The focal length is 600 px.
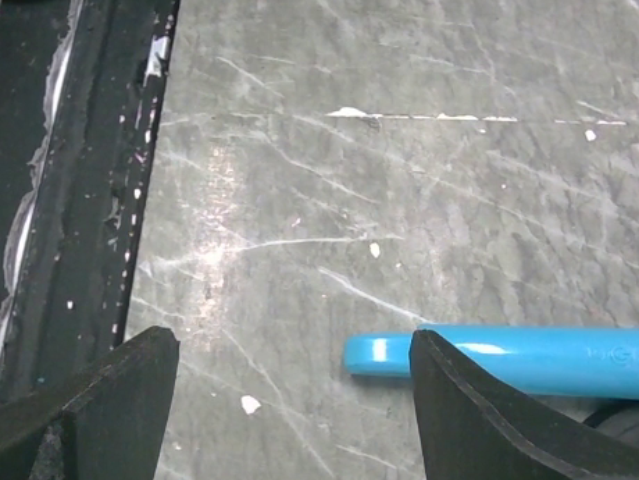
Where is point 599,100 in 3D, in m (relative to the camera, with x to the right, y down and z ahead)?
(0.164, -0.081, 0.359)

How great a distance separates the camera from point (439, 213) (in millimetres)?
340

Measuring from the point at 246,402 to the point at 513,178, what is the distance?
193 mm

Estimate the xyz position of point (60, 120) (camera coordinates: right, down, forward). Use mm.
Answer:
(-159, -73, 370)

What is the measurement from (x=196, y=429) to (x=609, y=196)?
257 mm

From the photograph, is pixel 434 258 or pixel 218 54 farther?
pixel 218 54

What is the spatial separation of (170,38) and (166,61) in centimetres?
1.9

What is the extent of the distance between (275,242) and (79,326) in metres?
0.117

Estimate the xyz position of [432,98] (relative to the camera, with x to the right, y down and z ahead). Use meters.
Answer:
(0.067, -0.084, 0.366)

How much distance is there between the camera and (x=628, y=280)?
1.052 feet

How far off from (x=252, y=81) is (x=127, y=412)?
29.4 cm

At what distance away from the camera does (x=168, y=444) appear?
303 millimetres

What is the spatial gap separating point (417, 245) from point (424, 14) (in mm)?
155

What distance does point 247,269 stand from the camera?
0.334 meters

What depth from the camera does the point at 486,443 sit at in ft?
0.275

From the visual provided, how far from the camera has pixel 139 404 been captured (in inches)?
4.80

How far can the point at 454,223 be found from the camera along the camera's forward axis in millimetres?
337

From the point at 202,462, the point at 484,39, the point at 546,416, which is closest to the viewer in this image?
the point at 546,416

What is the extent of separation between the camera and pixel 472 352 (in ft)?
0.925

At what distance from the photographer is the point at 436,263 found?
0.329 meters

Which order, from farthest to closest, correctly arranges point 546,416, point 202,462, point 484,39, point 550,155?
point 484,39 → point 550,155 → point 202,462 → point 546,416

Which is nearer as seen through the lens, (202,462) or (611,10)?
(202,462)

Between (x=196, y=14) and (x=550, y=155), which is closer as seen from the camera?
(x=550, y=155)
